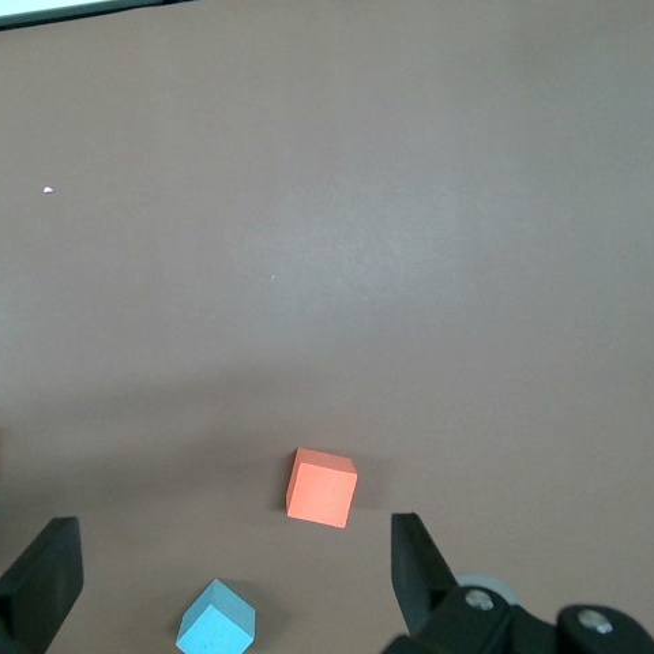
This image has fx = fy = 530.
Input: How far apart are the fingertips and the cube at (322, 483)? Tell me briefly.
Output: About 40.0cm.
